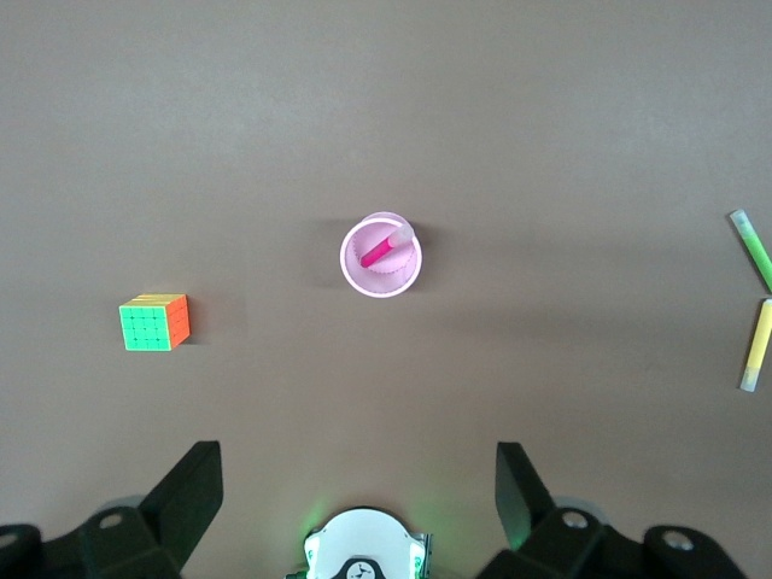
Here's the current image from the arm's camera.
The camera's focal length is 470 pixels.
Give the up/down error between the gripper's forward axis and the pink marker seen at column 385, row 250, measured in the wrist camera view.
8.0 cm up.

how far ahead along the gripper direction is the pink marker seen at column 385, row 250
Around 40.2 cm to go.

